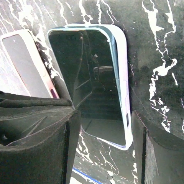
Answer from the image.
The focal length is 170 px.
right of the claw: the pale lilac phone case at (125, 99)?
Yes
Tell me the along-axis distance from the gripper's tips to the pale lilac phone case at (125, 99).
Close to 20 mm.
